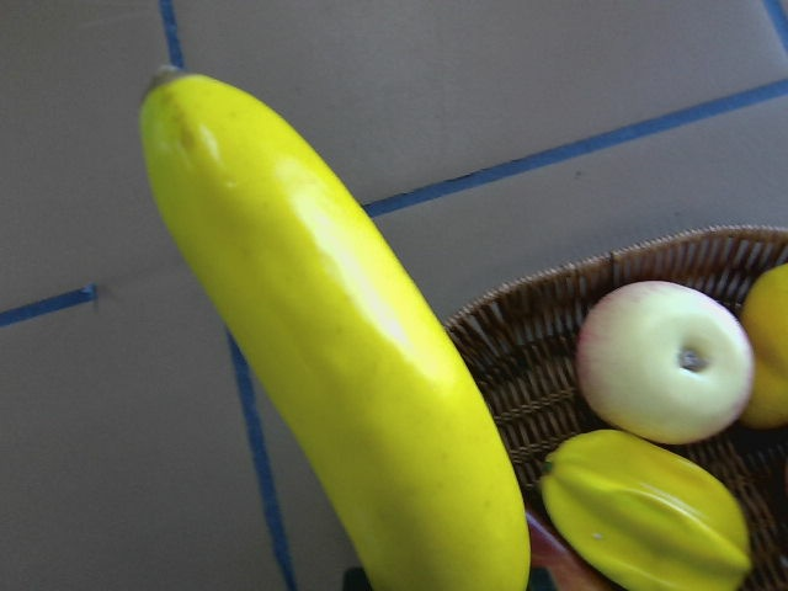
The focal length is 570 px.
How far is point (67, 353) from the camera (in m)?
0.38
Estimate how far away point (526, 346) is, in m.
0.33
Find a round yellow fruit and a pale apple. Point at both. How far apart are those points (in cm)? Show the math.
Round yellow fruit: at (765, 310), depth: about 27.9 cm
Pale apple: at (663, 351), depth: about 26.6 cm
Gap in the image plane: about 6.0 cm
Depth gap = 27.9 - 26.6 = 1.3 cm
Distance = sqrt(gap in the image plane^2 + depth gap^2) = sqrt(6.0^2 + 1.3^2) = 6.1 cm
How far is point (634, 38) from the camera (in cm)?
38.1
